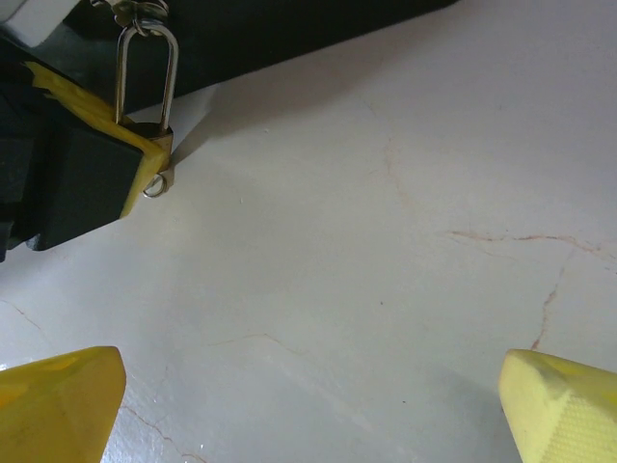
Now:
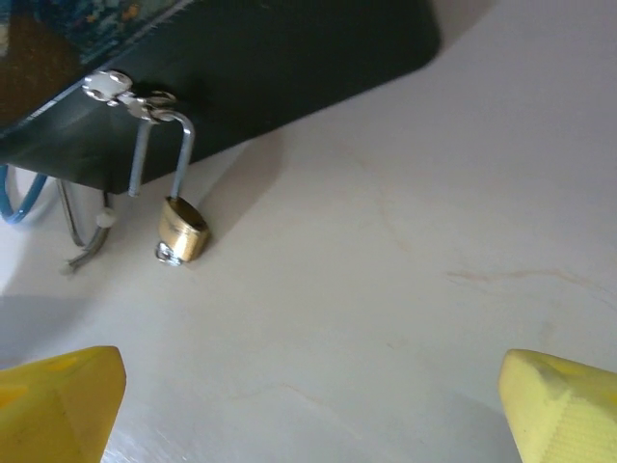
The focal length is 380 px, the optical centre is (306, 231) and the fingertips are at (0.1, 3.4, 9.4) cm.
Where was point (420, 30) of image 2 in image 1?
out of view
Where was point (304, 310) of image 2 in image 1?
[293, 260]
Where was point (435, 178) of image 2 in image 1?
[450, 129]
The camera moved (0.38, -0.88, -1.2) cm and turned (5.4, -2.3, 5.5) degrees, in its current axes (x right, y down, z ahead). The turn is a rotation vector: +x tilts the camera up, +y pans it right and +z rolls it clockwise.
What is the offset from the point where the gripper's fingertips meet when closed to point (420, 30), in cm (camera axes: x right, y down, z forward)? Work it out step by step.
Match in image 1: out of view, so can't triangulate
Depth by eye ~ 14.8 cm
Right of the camera = (x - centre x) * depth / focal length = (420 - 306) * 14.8 / 380 = 4.4 cm
Down from the camera = (y - centre y) * depth / focal length = (30 - 231) * 14.8 / 380 = -7.8 cm
From the fingertips = (right, down, depth) - fingertips = (4.4, -7.8, 14.8) - (0.1, 3.4, 9.4) = (4.3, -11.2, 5.4) cm
Between the fingers? no
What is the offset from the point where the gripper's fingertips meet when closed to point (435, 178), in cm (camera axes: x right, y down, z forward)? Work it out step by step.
Match in image 1: (450, 129)
Lens distortion: small
Corrected for the turn = (450, 129) rotated by (-5.4, 2.3, -5.5) degrees = (456, 151)
Shift in y = 151 - 178 = -27 px
Pixels from centre = 151 - 231 = -80 px
Depth = (focal length * move down - pixels from centre * move ahead) / shift = (380 * (-0.88) - (-80) * (-1.2)) / (-27) = (-334.4 - 96) / (-27) = -430.4 / (-27) = 15.9 cm
Right of the camera = (x - centre x) * depth / focal length = (435 - 306) * 15.9 / 380 = 5.4 cm
Down from the camera = (y - centre y) * depth / focal length = (178 - 231) * 15.9 / 380 = -2.2 cm
From the fingertips = (right, down, depth) - fingertips = (5.4, -2.2, 15.9) - (0.1, 3.4, 9.4) = (5.3, -5.6, 6.5) cm
Between the fingers? no
